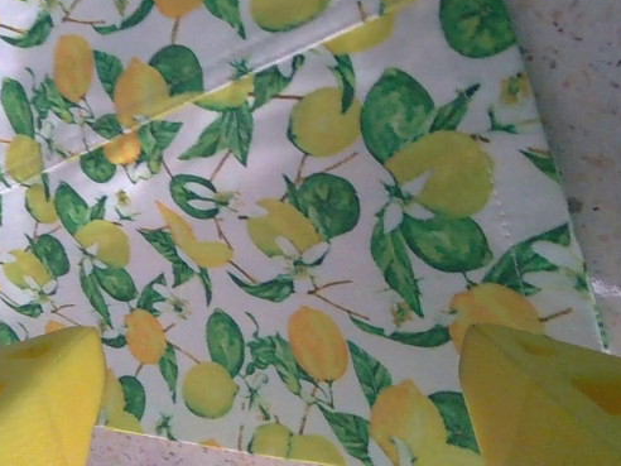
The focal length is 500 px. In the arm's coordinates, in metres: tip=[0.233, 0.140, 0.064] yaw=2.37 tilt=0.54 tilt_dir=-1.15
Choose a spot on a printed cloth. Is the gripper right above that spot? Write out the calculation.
Printed cloth: at (248, 113)
Going straight down, the gripper lands at: (373, 247)
Gap right in the picture: about -0.038 m
Gap up in the picture: about 0.036 m
Picture right, in the arm's axes = (cos(yaw), sin(yaw)) = (cos(2.37), sin(2.37)) = (-0.717, 0.697)
Picture up, in the arm's axes = (-sin(yaw), cos(yaw)) = (-0.697, -0.717)
Move = gap right * picture right + gap up * picture up = -0.038 * (-0.717, 0.697) + 0.036 * (-0.697, -0.717) = (0.002, -0.052) m
Target = tip + move = (0.233, 0.140) + (0.002, -0.052) = (0.235, 0.088) m
Distance to move = sqrt(0.002^2 + (-0.052)^2) = 0.052 m
Lined up (within 0.02 m)? 0.052 >= 0.02, so no
